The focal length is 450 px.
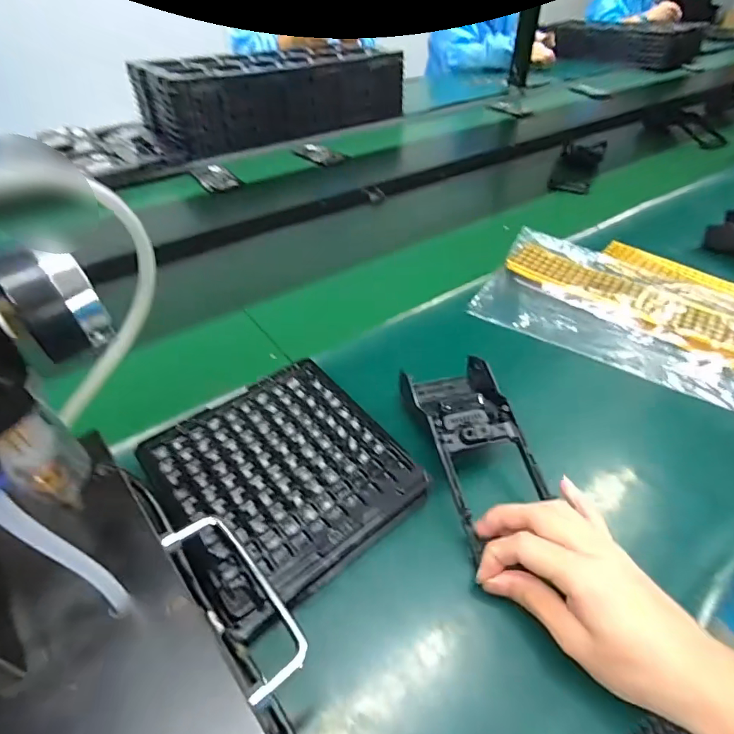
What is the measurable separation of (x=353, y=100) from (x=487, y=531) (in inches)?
42.27

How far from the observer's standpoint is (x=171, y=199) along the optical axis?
957mm

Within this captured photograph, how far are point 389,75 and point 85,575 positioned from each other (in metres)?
1.21

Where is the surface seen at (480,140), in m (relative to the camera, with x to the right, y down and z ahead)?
(0.322, -0.644, 1.294)

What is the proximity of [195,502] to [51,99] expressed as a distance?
186.3 cm

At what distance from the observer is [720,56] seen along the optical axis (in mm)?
1743

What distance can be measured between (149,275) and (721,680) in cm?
34.5

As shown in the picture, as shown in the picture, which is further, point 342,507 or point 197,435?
point 197,435

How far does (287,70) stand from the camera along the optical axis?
0.97 metres

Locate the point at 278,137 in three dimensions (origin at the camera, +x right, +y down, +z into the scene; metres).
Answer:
(-0.198, -0.513, 1.016)

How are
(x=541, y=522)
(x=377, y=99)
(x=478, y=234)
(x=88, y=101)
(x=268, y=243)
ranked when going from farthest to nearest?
(x=88, y=101), (x=377, y=99), (x=478, y=234), (x=268, y=243), (x=541, y=522)

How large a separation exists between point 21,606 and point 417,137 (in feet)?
4.19

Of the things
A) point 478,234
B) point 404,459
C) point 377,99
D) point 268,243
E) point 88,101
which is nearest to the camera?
point 404,459

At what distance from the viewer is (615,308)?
0.51 m

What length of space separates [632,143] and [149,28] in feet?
5.25

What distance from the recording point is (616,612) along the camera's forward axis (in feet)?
0.80

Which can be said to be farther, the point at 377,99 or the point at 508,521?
the point at 377,99

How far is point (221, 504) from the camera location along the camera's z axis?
1.037 feet

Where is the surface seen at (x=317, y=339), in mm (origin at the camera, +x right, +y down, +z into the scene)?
(-85, -46, 775)

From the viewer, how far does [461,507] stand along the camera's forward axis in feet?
1.07

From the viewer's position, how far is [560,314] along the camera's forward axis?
517 mm

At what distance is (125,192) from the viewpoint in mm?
868
